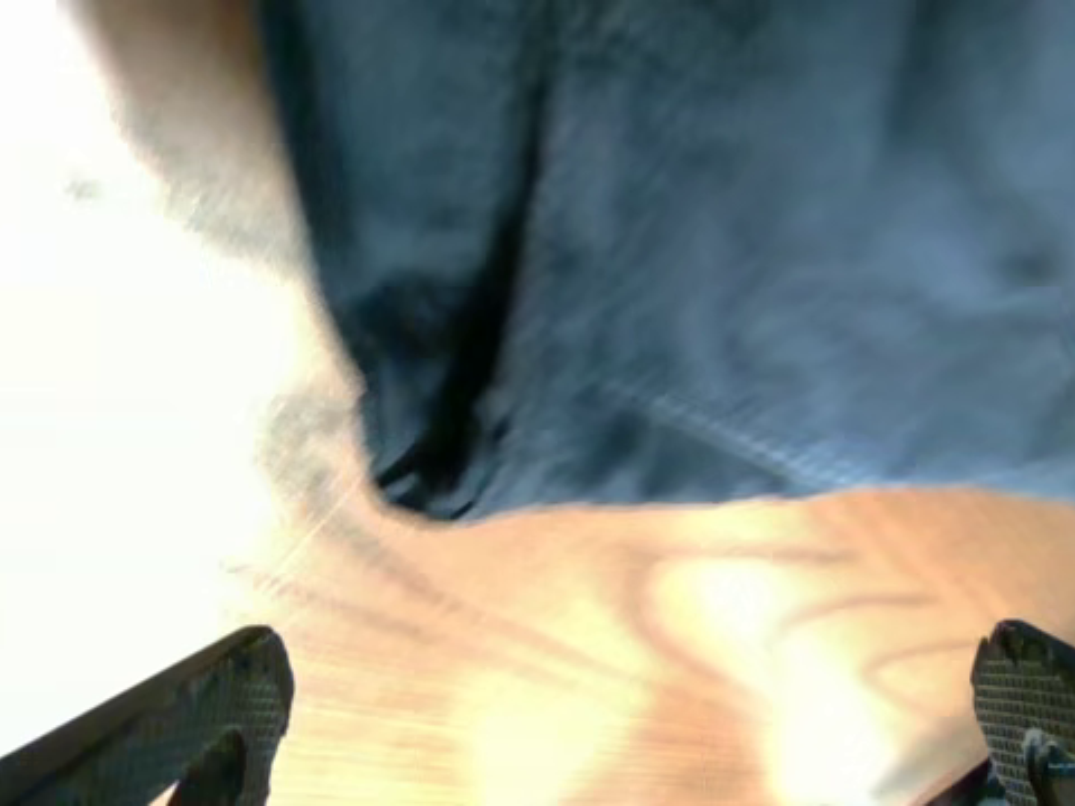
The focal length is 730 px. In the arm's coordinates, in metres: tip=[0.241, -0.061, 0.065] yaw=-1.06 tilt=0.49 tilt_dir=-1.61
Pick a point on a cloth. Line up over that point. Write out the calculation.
Cloth: at (755, 247)
Going straight down, the gripper lands at: (476, 343)
Gap right in the image ≈ 0.066 m
Gap up in the image ≈ 0.008 m
Image right, in the arm's axes = (cos(yaw), sin(yaw)) = (cos(-1.06), sin(-1.06)) = (0.489, -0.872)
Image up, in the arm's axes = (-sin(yaw), cos(yaw)) = (0.872, 0.489)
Move = gap right × image right + gap up × image up = 0.066 × (0.489, -0.872) + 0.008 × (0.872, 0.489) = (0.039, -0.054) m
Goal = tip + move = (0.241, -0.061) + (0.039, -0.054) = (0.280, -0.115) m
Distance to move = √(0.039² + (-0.054)²) = 0.067 m
Already lined up (within 0.02 m)? 0.067 ≥ 0.02, so no
